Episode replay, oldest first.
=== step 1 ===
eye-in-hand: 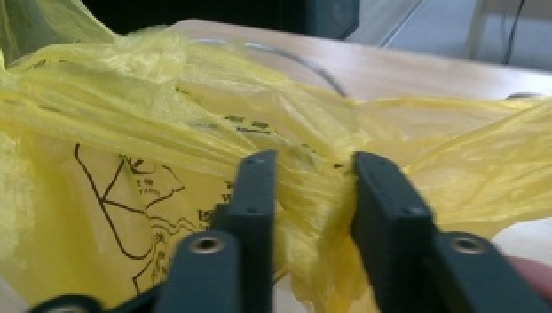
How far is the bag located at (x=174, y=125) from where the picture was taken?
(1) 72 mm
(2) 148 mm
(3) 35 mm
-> 2
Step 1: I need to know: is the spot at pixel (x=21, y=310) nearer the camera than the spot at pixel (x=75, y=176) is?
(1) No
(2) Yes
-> 1
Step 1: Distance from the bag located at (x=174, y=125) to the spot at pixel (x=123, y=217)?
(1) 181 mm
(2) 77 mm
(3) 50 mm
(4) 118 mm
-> 3
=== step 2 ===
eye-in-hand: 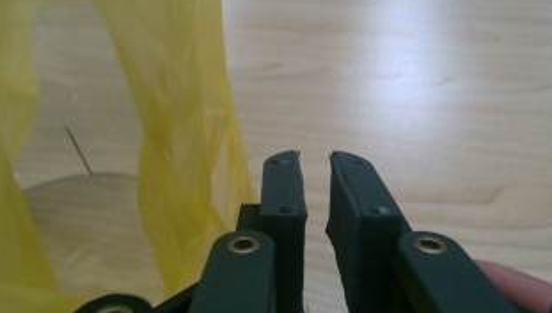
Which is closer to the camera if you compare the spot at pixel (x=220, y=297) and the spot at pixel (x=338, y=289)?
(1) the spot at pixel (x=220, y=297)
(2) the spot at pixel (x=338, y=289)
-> 1
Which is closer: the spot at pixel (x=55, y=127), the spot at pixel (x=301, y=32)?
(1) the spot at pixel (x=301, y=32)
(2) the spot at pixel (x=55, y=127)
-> 2
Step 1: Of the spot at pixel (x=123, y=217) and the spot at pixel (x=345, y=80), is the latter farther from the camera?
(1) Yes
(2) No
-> 1
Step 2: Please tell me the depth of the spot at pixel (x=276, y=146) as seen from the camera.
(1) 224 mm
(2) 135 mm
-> 1
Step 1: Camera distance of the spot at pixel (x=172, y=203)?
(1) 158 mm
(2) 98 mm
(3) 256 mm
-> 1
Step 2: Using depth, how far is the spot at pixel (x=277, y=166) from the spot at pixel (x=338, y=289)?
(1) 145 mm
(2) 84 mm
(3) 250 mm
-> 2
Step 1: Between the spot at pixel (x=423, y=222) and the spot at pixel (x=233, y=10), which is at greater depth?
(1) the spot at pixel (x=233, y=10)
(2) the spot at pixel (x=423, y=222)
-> 1
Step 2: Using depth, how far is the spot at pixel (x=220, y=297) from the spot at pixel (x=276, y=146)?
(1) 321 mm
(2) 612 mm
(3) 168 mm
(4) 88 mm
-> 3
